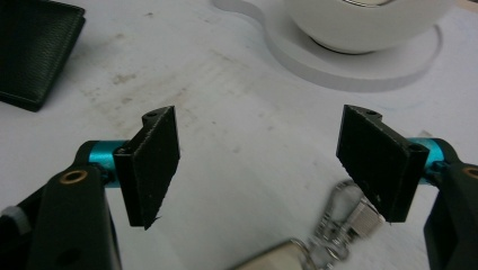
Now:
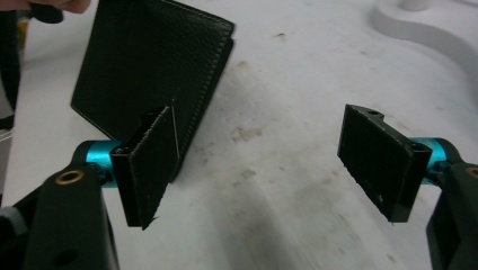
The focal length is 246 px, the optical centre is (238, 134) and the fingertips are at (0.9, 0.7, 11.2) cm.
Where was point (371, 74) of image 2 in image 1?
[211, 33]
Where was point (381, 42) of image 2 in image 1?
[219, 13]
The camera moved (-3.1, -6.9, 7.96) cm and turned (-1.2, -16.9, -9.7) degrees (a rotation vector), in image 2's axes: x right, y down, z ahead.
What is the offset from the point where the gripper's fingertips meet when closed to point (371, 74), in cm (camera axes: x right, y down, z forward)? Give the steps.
In image 1: (211, 33)
Lens distortion: small
Corrected for the turn = (211, 33) rotated by (1.2, 16.9, 9.7) degrees = (303, 28)
Shift in x = 303 - 371 = -68 px
Pixels from centre = 303 - 238 = 65 px
Depth = (focal length * move right - pixels from centre * move ahead) / shift = (246 * (-3.1) - 65 * 7.96) / (-68) = (-762.6 - 517.4) / (-68) = -1280 / (-68) = 18.8 cm
Right of the camera = (x - centre x) * depth / focal length = (371 - 238) * 18.8 / 246 = 10.2 cm
Down from the camera = (y - centre y) * depth / focal length = (74 - 134) * 18.8 / 246 = -4.6 cm
Offset = (right, down, depth) - fingertips = (10.2, -4.6, 18.8) - (0.9, 0.7, 11.2) = (9.3, -5.3, 7.6) cm
Would the fingertips close on that exact spot? no
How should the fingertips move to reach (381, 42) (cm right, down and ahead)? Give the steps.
In image 1: (219, 13)
Lens distortion: small
Corrected for the turn = (219, 13) rotated by (1.2, 16.9, 9.7) degrees = (315, 7)
Shift in x = 315 - 381 = -66 px
Pixels from centre = 315 - 238 = 77 px
Depth = (focal length * move right - pixels from centre * move ahead) / shift = (246 * (-3.1) - 77 * 7.96) / (-66) = (-762.6 - 612.92) / (-66) = -1375.52 / (-66) = 20.8 cm
Right of the camera ≈ 12.2 cm
Down from the camera ≈ -8.0 cm
Offset = (right, down, depth) - fingertips = (12.2, -8.0, 20.8) - (0.9, 0.7, 11.2) = (11.3, -8.7, 9.6) cm
Would the fingertips close on that exact spot? no
